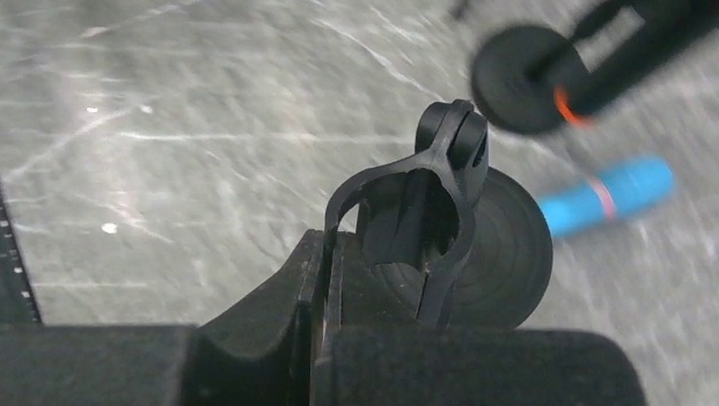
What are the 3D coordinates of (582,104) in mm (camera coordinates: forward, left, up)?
(344, -153, 68)

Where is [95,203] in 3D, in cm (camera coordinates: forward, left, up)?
(41.9, 22.3, 0.0)

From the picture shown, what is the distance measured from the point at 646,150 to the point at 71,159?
1.705ft

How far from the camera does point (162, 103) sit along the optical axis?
0.435 m

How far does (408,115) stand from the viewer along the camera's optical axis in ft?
1.494

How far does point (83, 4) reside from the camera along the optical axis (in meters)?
0.439

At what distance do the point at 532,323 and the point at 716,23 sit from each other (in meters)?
0.277

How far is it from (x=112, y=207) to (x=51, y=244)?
57mm

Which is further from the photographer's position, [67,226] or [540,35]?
[540,35]

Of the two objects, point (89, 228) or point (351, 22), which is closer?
point (89, 228)

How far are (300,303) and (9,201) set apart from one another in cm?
42.9

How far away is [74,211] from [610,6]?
43.5 cm

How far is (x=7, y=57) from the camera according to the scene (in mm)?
427

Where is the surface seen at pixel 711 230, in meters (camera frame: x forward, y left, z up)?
(0.469, -0.326, -0.025)

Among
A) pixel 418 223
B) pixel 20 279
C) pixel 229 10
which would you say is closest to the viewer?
pixel 418 223

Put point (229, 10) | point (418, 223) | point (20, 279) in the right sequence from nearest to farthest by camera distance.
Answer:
1. point (418, 223)
2. point (20, 279)
3. point (229, 10)

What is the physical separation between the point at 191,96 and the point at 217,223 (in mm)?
116

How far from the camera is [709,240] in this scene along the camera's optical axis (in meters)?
0.468

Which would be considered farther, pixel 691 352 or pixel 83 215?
pixel 691 352

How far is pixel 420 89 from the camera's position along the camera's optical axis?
460 millimetres

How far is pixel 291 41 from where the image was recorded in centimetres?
45.4

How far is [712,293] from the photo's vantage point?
0.462 metres

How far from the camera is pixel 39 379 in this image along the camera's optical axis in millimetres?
32
